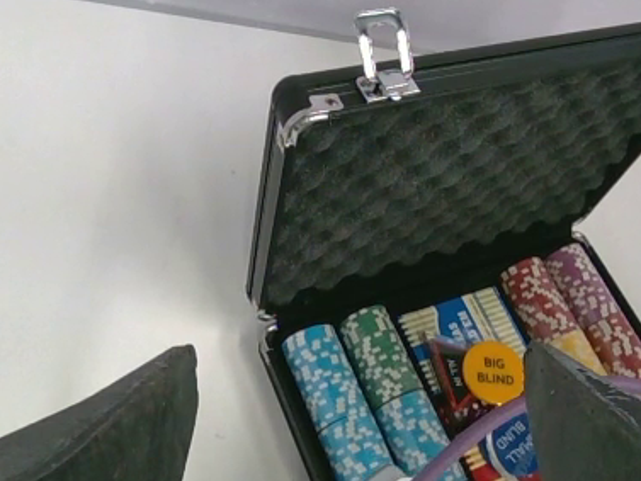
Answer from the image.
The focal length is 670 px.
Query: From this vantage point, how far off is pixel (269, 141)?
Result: 33.2 centimeters
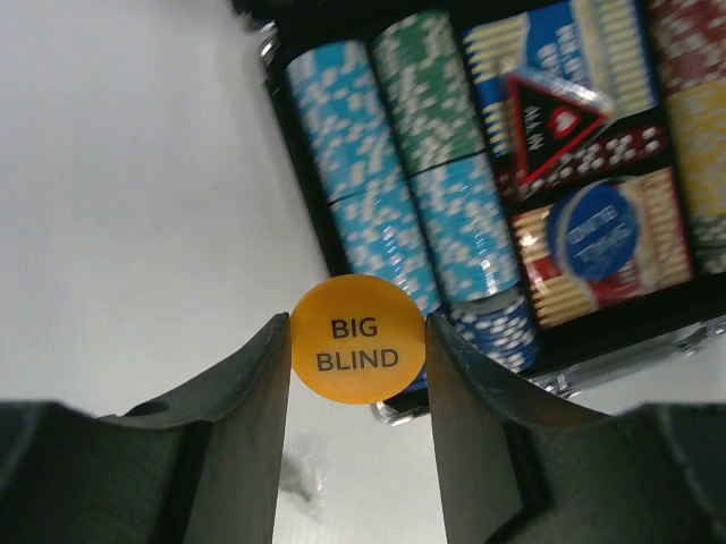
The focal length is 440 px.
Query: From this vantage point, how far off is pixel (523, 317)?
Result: 22.7 centimeters
